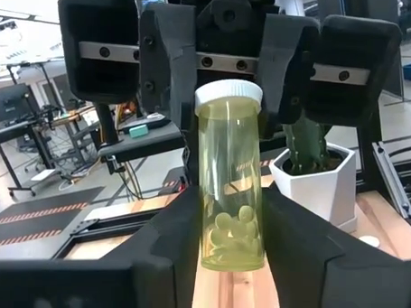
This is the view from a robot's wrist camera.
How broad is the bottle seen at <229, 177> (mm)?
21 millimeters
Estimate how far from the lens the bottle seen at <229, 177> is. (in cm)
9.8 centimeters
